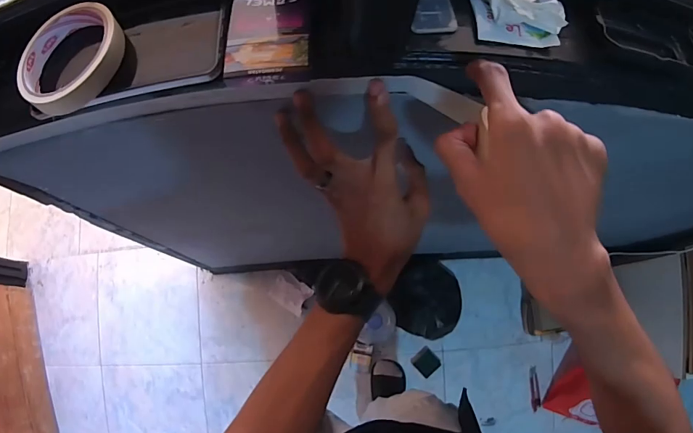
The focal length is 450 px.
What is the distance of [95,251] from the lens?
56.41 inches

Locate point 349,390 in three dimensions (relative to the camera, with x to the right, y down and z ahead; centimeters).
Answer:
(0.6, 53.7, 132.2)

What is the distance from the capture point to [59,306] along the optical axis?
54.39 inches

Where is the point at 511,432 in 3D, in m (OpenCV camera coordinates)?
(0.548, 0.709, 1.295)

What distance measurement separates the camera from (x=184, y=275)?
1437 mm

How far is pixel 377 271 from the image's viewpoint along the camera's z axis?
39.7 cm

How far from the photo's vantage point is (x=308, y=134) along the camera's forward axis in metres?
0.36

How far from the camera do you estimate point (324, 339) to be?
0.38 meters

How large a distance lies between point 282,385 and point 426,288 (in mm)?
981

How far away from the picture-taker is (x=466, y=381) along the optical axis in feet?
4.33

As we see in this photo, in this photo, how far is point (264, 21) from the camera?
30.0 centimetres

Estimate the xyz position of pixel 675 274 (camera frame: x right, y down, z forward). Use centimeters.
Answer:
(89.7, 12.4, 98.4)

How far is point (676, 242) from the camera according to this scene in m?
0.90

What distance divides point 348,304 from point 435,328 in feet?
3.32
